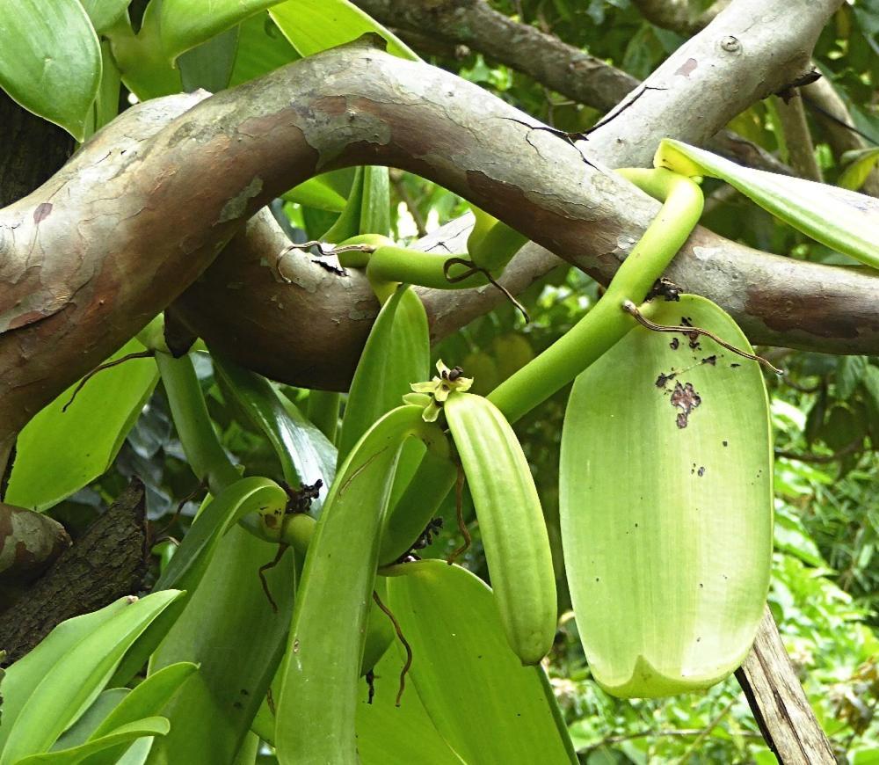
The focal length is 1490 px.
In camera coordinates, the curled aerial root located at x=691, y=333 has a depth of 57 cm.
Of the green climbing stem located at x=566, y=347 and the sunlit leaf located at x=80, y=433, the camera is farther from the sunlit leaf.
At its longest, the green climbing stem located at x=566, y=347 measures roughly 19 cm.
